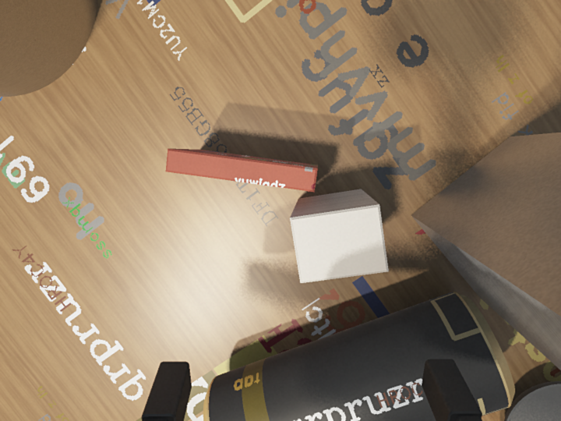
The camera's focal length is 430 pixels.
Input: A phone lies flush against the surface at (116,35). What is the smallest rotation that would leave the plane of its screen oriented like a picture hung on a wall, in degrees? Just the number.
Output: 90
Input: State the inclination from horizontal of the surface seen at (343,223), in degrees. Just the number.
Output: 0
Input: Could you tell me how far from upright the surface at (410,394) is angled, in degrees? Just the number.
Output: 79
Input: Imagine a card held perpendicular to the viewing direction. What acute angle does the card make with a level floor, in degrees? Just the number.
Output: 9
